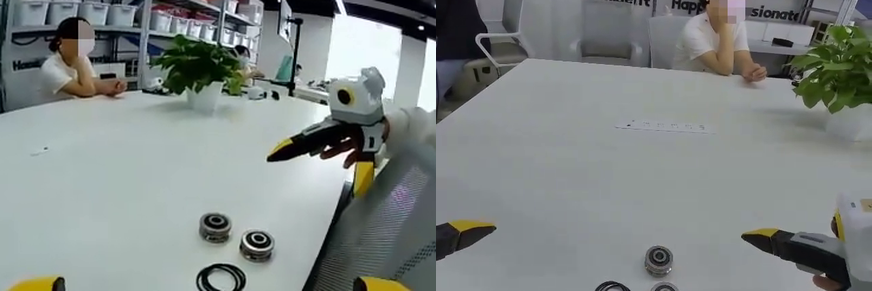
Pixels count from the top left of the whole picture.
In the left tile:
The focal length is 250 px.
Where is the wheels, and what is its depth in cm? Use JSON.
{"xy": [216, 227], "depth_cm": 31.3}
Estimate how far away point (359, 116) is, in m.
0.30
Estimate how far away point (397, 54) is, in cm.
397.2
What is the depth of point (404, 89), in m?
4.10
